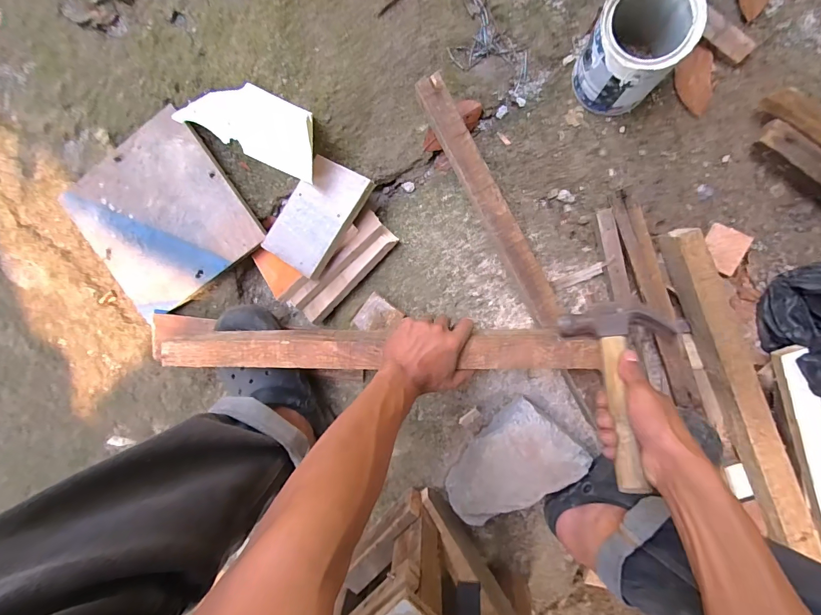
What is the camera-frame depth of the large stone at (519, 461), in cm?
60.4
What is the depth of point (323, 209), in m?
0.585
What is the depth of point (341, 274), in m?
0.591
